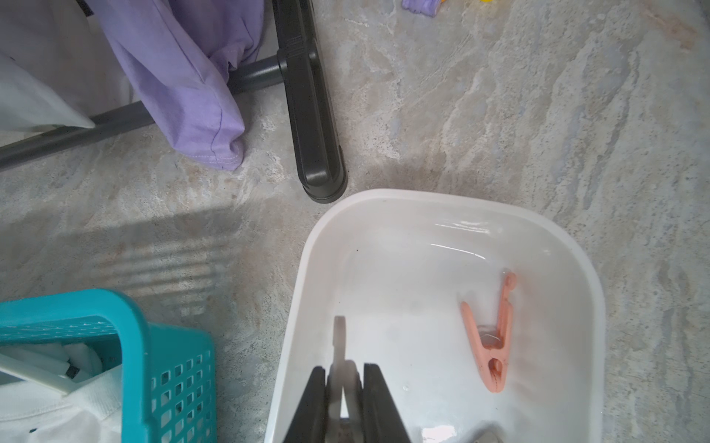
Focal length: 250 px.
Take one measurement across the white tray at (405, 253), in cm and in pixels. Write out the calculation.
Physical size ~ 17.0 cm
Edge pixels: (289, 316), (604, 316)
Size in pixels = 604 - 289 = 315 px
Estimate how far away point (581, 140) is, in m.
0.202
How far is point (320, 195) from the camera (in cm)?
21.9
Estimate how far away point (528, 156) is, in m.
0.207
